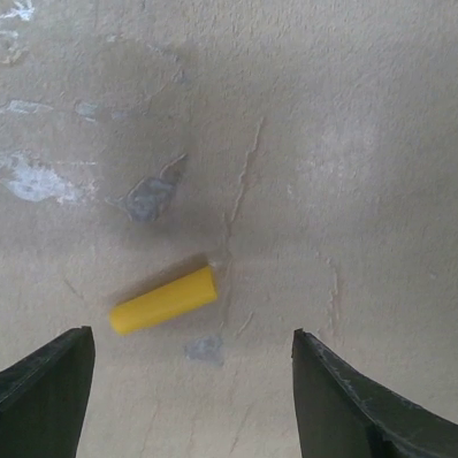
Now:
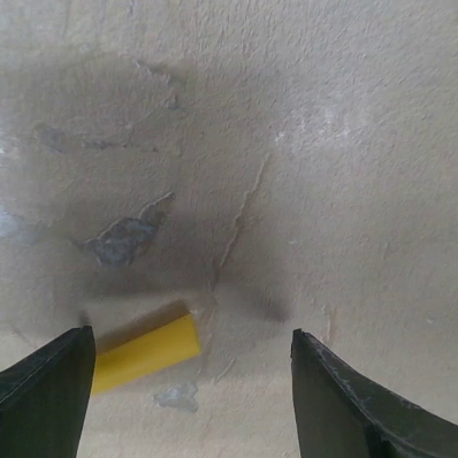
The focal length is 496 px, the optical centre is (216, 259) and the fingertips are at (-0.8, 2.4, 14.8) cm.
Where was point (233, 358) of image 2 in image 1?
[252, 311]
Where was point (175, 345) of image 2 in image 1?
[198, 295]
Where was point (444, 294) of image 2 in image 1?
[443, 247]
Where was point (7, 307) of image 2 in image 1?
[58, 260]
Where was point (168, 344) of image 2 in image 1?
[192, 294]
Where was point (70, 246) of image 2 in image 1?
[107, 204]
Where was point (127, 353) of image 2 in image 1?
[156, 300]
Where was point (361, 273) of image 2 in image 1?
[359, 226]
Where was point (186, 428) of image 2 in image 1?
[215, 383]
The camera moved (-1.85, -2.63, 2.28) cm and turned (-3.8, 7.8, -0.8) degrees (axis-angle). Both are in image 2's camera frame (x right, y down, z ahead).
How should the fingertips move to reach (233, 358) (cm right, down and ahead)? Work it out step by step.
Same point in image 1: (252, 311)
Lens distortion: small
Without the rotation = (252, 311) rotated by (3.8, -7.8, 0.8) degrees = (184, 278)
Parallax in y = 278 - 358 = -80 px
Pixels from centre = 278 - 259 = 19 px
Depth = (focal length * move down - pixels from centre * move ahead) / parallax = (496 * (-2.63) - 19 * 2.28) / (-80) = (-1304.48 - 43.32) / (-80) = -1347.8 / (-80) = 16.8 cm
Right of the camera = (x - centre x) * depth / focal length = (233 - 216) * 16.8 / 496 = 0.6 cm
Down from the camera = (y - centre y) * depth / focal length = (358 - 259) * 16.8 / 496 = 3.4 cm
Offset = (right, down, depth) - fingertips = (0.6, 3.4, 16.8) - (-0.8, 2.4, 14.8) = (1.4, 1.0, 2.0) cm
Would the fingertips close on that exact spot? no
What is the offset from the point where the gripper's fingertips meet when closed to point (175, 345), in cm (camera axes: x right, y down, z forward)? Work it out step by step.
Same point in image 1: (198, 295)
Lens distortion: small
Without the rotation = (198, 295) rotated by (3.8, -7.8, 0.8) degrees = (129, 262)
Parallax in y = 262 - 345 = -83 px
Pixels from centre = 262 - 259 = 3 px
Depth = (focal length * move down - pixels from centre * move ahead) / parallax = (496 * (-2.63) - 3 * 2.28) / (-83) = (-1304.48 - 6.84) / (-83) = -1311.32 / (-83) = 15.8 cm
Right of the camera = (x - centre x) * depth / focal length = (175 - 216) * 15.8 / 496 = -1.3 cm
Down from the camera = (y - centre y) * depth / focal length = (345 - 259) * 15.8 / 496 = 2.7 cm
Offset = (right, down, depth) - fingertips = (-1.3, 2.7, 15.8) - (-0.8, 2.4, 14.8) = (-0.5, 0.3, 1.0) cm
Would the fingertips close on that exact spot? yes
